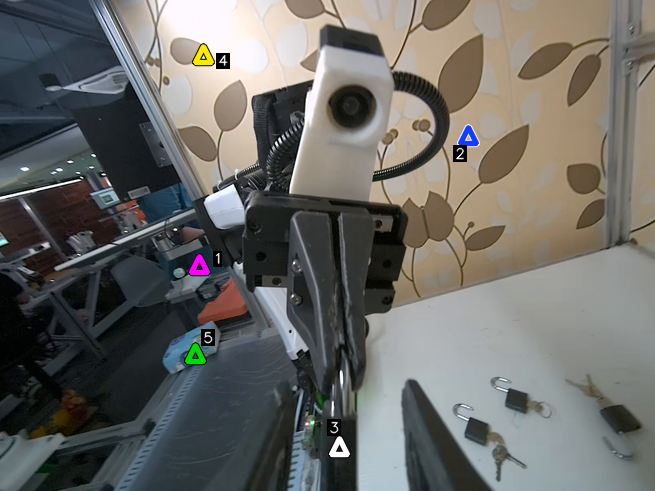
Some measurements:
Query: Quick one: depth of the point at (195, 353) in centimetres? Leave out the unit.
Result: 86.3
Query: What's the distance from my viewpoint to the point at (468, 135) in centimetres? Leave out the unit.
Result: 64.3
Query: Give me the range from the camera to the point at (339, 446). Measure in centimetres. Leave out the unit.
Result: 9.5
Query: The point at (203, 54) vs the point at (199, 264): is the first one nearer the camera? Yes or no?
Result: Yes
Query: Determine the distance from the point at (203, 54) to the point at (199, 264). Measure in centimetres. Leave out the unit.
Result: 95.9
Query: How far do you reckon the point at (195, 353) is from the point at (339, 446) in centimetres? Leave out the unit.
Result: 89.4
